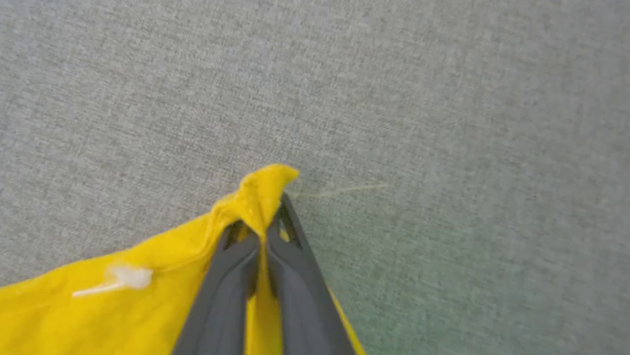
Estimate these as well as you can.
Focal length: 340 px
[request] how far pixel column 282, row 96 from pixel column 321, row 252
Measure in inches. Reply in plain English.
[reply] The real-world distance between pixel column 282, row 96 and pixel column 321, row 252 is approximately 2 in.
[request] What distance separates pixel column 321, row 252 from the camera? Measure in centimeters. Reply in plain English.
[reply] From the viewpoint of this photo, pixel column 321, row 252 is 12 cm away.
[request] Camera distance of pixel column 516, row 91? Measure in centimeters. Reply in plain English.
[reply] The z-distance from the camera to pixel column 516, row 91 is 14 cm.
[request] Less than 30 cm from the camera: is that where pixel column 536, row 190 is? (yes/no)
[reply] yes
